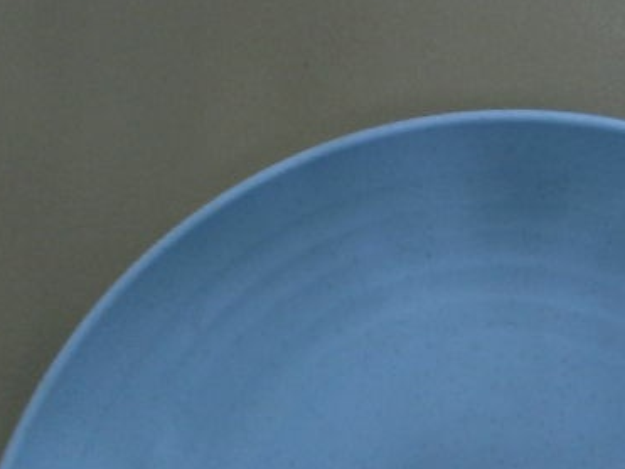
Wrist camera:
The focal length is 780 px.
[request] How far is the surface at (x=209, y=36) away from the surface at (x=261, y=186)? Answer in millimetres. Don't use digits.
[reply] sixty-one millimetres
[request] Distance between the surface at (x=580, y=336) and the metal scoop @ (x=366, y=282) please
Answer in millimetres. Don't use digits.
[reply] metal scoop not found
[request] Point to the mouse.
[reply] can't see any mouse
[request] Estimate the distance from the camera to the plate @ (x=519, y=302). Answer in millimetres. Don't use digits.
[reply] one hundred eighty millimetres
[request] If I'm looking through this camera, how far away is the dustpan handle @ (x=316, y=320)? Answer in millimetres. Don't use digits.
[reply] not in view
